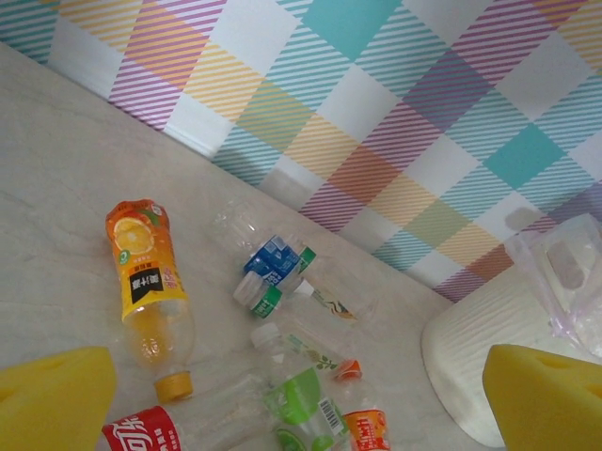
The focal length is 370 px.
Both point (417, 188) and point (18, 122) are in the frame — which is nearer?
point (18, 122)

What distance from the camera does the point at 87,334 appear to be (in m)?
0.339

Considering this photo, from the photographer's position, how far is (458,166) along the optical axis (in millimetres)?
587

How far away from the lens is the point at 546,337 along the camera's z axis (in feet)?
1.498

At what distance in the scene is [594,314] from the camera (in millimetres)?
415

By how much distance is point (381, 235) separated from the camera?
27.30 inches

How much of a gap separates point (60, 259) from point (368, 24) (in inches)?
17.49

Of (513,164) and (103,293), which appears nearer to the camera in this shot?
(103,293)

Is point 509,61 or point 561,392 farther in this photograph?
point 509,61

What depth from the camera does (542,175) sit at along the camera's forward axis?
0.587m

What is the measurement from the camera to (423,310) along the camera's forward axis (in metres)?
0.703

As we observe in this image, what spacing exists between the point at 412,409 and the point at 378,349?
9.3cm

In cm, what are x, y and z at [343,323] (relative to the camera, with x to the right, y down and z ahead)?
(6.0, 12.1, 46.2)

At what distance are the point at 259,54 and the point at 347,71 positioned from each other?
12.1cm

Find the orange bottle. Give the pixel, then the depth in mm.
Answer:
(146,282), 343 mm

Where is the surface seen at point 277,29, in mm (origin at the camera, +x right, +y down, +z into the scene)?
(-24, -253, 471)

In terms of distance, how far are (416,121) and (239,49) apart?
270 millimetres

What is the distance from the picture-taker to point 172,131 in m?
0.575
